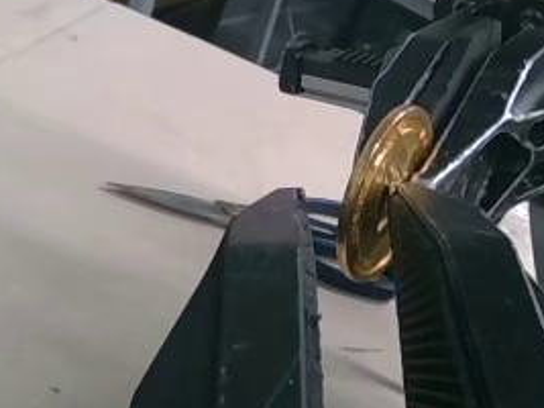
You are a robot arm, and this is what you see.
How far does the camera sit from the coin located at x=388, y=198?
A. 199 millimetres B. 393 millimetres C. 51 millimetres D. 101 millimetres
D

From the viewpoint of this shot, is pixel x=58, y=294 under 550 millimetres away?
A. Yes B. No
A

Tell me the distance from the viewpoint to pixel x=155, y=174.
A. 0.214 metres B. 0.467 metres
B

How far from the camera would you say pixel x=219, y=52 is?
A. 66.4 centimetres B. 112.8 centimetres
A

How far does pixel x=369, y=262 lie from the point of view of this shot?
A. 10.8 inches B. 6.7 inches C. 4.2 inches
C

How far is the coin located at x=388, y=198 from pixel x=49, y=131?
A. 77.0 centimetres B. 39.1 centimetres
B

